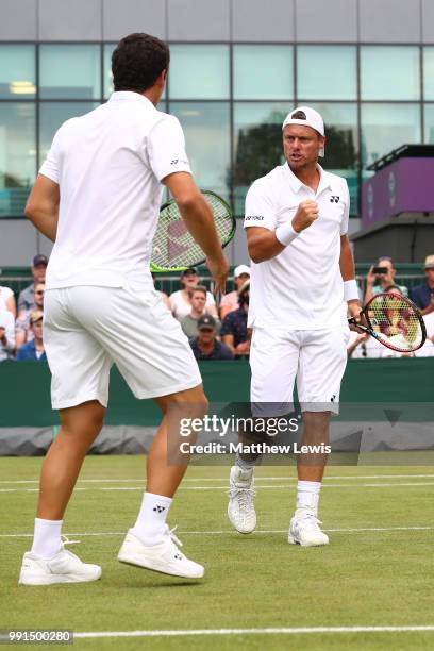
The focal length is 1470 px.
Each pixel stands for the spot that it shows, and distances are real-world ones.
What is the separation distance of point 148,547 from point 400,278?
13.0 meters

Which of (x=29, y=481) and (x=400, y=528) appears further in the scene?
(x=29, y=481)

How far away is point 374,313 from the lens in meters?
9.62

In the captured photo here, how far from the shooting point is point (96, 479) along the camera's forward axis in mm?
12281

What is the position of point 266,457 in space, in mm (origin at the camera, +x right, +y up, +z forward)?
(373, -998, 11070)

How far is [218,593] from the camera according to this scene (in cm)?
587

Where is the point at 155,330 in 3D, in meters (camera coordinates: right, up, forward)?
(-0.25, -0.02, 6.03)

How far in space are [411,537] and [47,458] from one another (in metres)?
2.47

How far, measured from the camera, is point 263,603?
5598 mm

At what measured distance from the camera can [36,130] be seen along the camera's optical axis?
103 ft

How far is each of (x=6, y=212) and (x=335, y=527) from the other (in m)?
23.7

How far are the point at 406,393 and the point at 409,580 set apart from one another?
29.5 ft

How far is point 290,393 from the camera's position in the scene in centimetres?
801

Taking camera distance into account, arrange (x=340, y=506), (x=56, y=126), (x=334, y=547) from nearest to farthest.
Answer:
(x=334, y=547) → (x=340, y=506) → (x=56, y=126)

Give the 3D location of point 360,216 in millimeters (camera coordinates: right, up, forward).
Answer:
(3120, 2378, 32031)

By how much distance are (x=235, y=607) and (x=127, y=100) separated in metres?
2.16

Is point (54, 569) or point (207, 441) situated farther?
point (207, 441)

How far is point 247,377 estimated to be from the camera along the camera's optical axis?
14953 millimetres

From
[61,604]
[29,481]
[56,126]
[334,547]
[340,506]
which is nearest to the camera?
[61,604]

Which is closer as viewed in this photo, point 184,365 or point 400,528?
point 184,365

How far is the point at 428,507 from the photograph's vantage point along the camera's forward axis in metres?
9.52

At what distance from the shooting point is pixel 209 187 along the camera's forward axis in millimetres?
30906

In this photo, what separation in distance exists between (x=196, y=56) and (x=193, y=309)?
16.2 m
